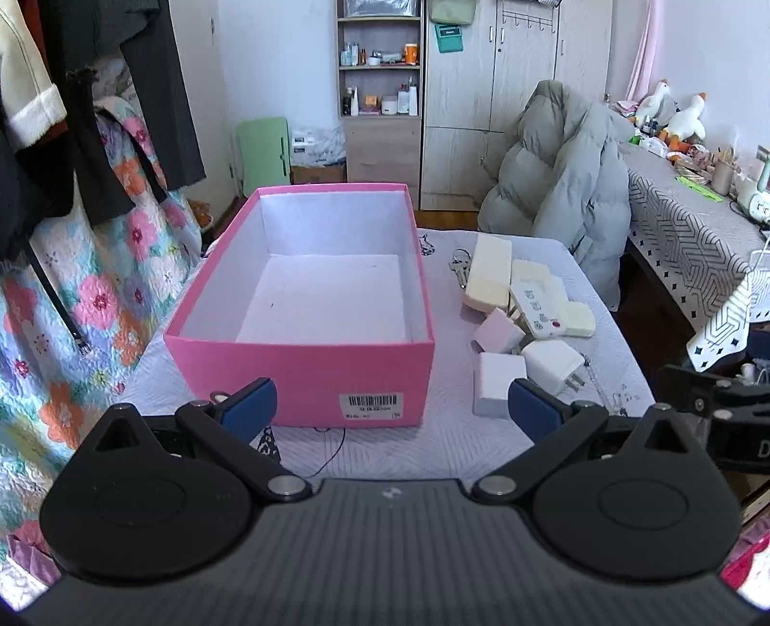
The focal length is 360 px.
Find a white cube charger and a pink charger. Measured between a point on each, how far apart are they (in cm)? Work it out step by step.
White cube charger: pixel (498, 383), depth: about 31.2 cm
Pink charger: pixel (496, 332), depth: about 36.0 cm
Difference across the image: about 4.4 cm
Depth difference = 36.0 - 31.2 = 4.8 cm
Straight-line distance = sqrt(difference across the image^2 + depth difference^2) = sqrt(4.4^2 + 4.8^2) = 6.5 cm
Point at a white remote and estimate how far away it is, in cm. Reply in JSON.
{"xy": [539, 313], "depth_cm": 36.5}
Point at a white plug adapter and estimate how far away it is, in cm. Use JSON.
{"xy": [554, 361], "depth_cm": 32.6}
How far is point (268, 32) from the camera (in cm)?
174.9
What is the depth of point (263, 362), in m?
0.245
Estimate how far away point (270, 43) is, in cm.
180.1
